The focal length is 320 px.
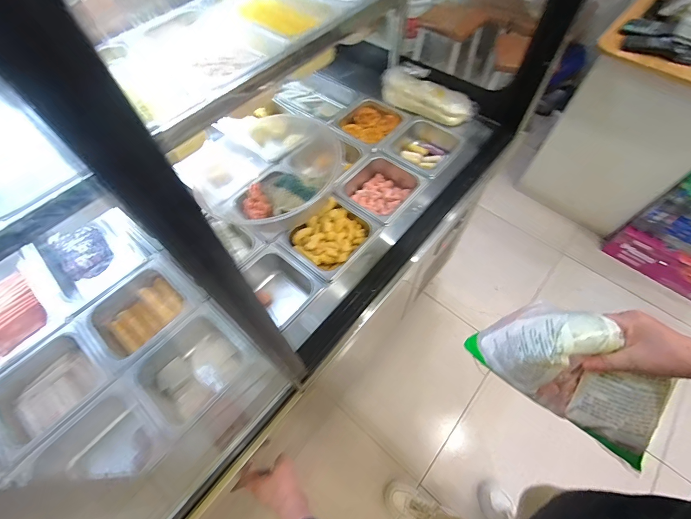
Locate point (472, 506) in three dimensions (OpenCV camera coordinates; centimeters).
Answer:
(42.5, 82.6, 107.2)

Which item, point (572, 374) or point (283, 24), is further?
point (283, 24)

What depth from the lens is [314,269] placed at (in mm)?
633

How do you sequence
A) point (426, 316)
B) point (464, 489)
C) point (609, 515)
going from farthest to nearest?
point (426, 316)
point (464, 489)
point (609, 515)

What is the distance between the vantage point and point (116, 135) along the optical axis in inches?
4.35

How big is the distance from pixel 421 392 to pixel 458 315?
0.356 meters

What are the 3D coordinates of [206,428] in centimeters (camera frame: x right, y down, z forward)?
(-23.7, 28.9, 54.7)

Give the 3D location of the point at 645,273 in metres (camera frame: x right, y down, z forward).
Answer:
(1.342, 0.063, 1.431)

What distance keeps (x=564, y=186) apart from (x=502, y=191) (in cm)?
26.6

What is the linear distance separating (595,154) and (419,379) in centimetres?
119.3

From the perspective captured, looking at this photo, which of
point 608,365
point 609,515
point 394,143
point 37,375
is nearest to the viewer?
point 608,365

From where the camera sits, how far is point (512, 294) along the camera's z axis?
1.476 meters

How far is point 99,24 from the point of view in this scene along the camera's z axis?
702 mm

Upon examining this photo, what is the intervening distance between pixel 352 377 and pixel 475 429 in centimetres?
48.8

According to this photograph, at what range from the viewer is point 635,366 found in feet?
1.176

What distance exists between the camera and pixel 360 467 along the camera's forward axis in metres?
1.124

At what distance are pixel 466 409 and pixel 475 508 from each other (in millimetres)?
303

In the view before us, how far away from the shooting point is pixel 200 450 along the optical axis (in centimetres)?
52.6

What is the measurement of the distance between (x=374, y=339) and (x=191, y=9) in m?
1.196

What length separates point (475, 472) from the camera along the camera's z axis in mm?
1124

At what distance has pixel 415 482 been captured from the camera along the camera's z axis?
108.3cm

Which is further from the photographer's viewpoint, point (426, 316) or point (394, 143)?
point (426, 316)

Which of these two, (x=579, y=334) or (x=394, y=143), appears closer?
(x=579, y=334)
